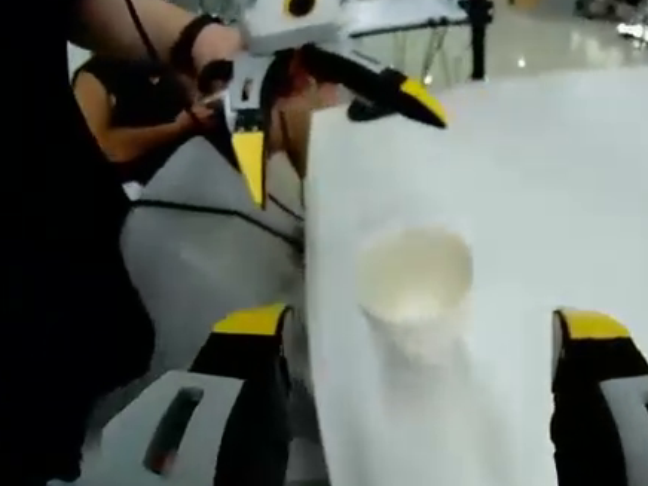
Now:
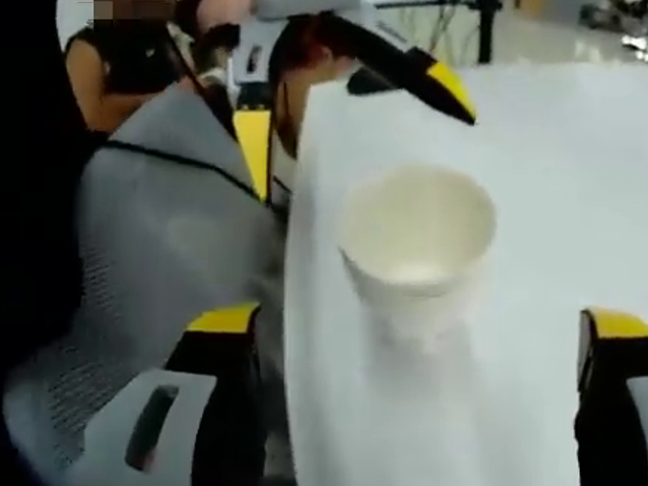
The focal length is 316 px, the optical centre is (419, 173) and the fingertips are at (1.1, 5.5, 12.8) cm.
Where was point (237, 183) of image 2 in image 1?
[255, 222]
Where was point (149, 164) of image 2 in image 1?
[175, 215]
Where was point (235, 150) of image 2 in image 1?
[241, 180]
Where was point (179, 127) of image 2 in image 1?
[198, 181]
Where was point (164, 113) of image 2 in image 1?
[184, 173]
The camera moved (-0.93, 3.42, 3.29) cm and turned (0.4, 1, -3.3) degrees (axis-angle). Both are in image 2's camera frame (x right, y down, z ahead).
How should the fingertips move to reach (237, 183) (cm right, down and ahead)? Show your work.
In image 1: (255, 222)
Lens distortion: too large to triangulate
Depth by eye ≈ 26.3 cm
Right of the camera ≈ -17.2 cm
Down from the camera ≈ 0.9 cm
From the fingertips = (right, down, depth) − fingertips = (-17.2, 0.9, 26.3) − (1.1, 5.5, 12.8) = (-18.3, -4.6, 13.5) cm
Between the fingers? no
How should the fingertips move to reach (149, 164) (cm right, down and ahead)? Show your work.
In image 1: (175, 215)
Lens distortion: too large to triangulate
Depth by eye ≈ 17.8 cm
Right of the camera ≈ -20.9 cm
Down from the camera ≈ -0.7 cm
From the fingertips = (right, down, depth) − fingertips = (-20.9, -0.7, 17.8) − (1.1, 5.5, 12.8) = (-22.0, -6.2, 5.0) cm
Between the fingers? no
